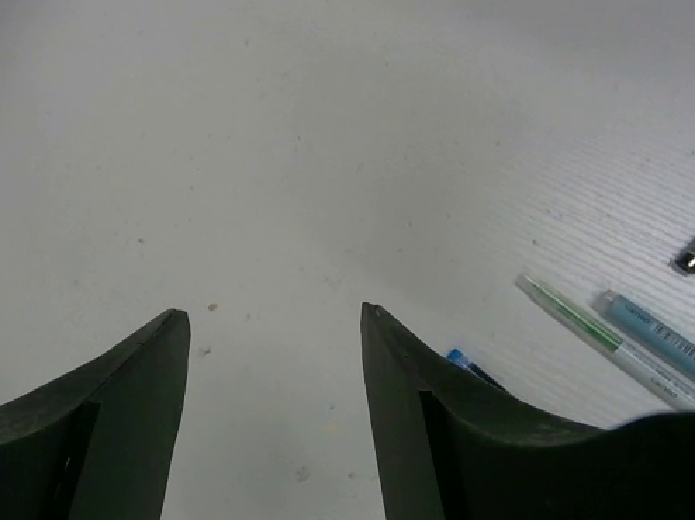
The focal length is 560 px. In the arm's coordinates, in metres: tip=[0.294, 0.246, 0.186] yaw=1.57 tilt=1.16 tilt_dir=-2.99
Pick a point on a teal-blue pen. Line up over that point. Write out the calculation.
Teal-blue pen: pixel (673, 346)
Spot straight below the gripper: (387, 355)
Gap right in the picture ≈ 0.129 m
Gap up in the picture ≈ -0.002 m
Picture right, in the arm's axes = (cos(yaw), sin(yaw)) = (cos(1.57), sin(1.57)) = (0.001, 1.000)
Picture up, in the arm's axes = (-sin(yaw), cos(yaw)) = (-1.000, 0.001)
Move = gap right × picture right + gap up × picture up = 0.129 × (0.001, 1.000) + (-0.002) × (-1.000, 0.001) = (0.002, 0.129) m
Target = tip + move = (0.294, 0.246) + (0.002, 0.129) = (0.296, 0.375) m
Length of the move = √(0.002² + 0.129²) = 0.129 m
Already lined up (within 0.02 m)? 0.129 ≥ 0.02, so no
